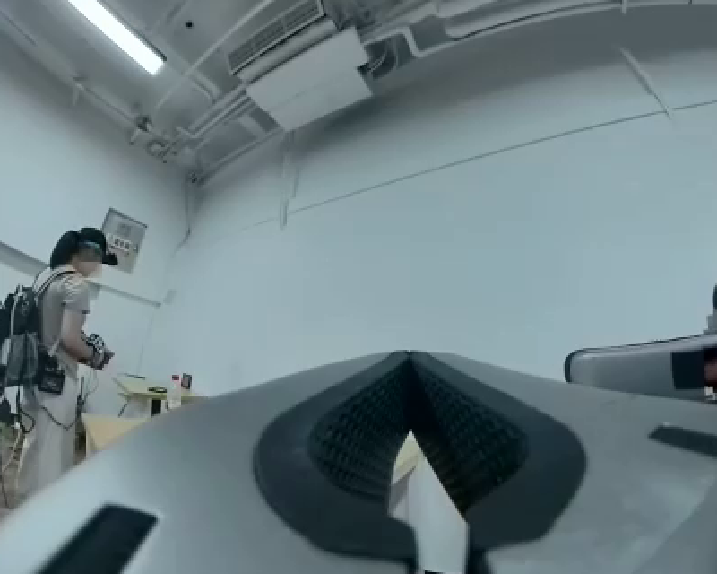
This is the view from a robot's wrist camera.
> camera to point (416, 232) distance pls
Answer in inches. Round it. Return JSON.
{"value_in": 57}
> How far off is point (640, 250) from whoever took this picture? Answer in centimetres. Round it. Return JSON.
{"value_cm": 81}
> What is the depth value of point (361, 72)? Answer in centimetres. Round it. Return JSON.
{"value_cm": 152}
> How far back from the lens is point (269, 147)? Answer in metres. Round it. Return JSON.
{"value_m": 2.58}
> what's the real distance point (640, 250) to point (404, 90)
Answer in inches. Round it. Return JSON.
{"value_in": 79}
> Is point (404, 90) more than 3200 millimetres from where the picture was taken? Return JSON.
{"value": false}
